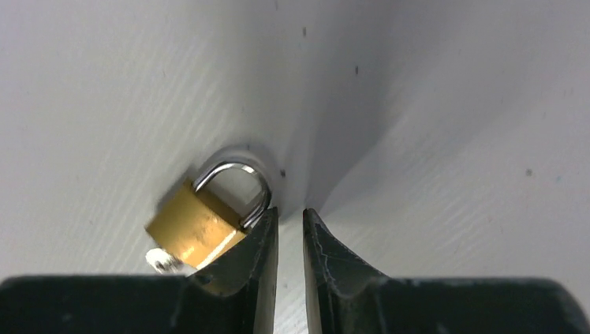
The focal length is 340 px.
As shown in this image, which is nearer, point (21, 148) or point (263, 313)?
point (263, 313)

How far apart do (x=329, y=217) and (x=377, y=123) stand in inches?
1.83

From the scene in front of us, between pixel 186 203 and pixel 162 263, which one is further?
pixel 162 263

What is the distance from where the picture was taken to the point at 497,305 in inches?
1.26

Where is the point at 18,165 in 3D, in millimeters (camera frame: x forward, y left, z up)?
(153, 126, 1)

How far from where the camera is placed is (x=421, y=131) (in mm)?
132

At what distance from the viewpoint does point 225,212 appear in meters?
0.147

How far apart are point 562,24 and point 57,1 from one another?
0.175 metres

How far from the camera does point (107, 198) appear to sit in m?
0.156

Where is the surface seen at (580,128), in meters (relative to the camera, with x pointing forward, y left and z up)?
(0.127, -0.107, 0.014)

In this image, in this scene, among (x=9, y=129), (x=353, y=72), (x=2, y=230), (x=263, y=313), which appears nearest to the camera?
(x=263, y=313)

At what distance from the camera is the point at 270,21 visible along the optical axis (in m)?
0.121

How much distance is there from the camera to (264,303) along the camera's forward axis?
0.083 m

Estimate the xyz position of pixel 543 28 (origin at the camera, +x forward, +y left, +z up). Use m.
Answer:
(0.115, -0.083, 0.046)

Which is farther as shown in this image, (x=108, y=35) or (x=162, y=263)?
(x=162, y=263)

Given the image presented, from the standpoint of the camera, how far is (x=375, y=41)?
120 millimetres

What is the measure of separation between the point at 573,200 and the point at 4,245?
0.882ft

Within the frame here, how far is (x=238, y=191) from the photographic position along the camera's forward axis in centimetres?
14.9

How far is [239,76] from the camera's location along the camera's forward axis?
5.08 inches

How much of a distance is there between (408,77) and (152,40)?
0.095 metres

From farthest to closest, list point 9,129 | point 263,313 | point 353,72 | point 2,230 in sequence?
point 2,230
point 9,129
point 353,72
point 263,313

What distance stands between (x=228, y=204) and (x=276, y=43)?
0.071m

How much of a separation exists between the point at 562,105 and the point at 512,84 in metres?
0.021
